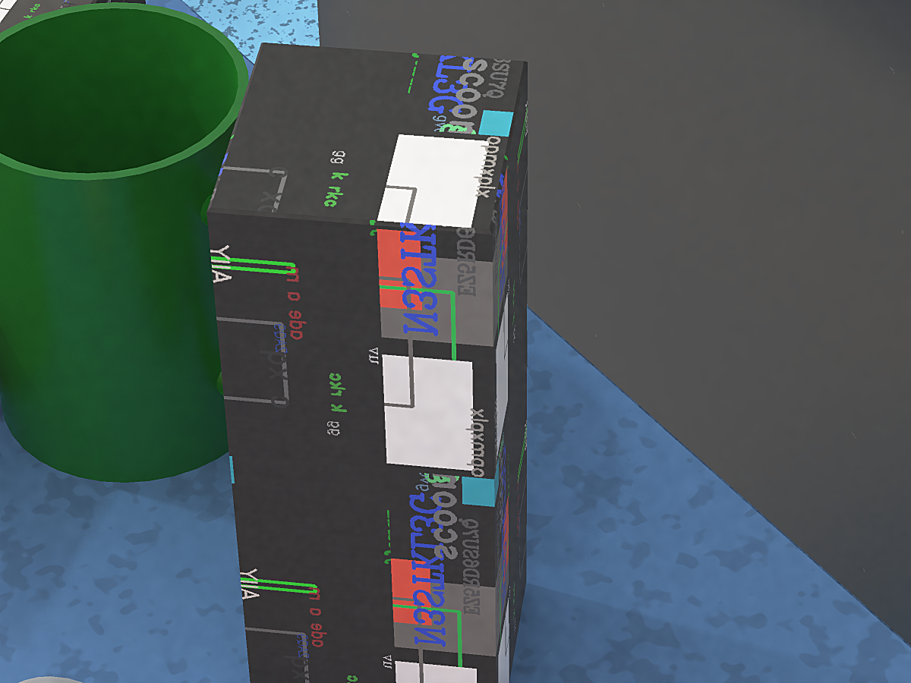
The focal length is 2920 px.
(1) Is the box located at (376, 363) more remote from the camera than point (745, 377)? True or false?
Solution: False
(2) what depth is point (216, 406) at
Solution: 86.0 centimeters
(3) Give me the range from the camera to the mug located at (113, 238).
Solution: 80.3 centimeters
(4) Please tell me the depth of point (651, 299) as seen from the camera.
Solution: 107.7 centimeters
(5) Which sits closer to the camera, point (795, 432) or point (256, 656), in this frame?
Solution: Point (256, 656)
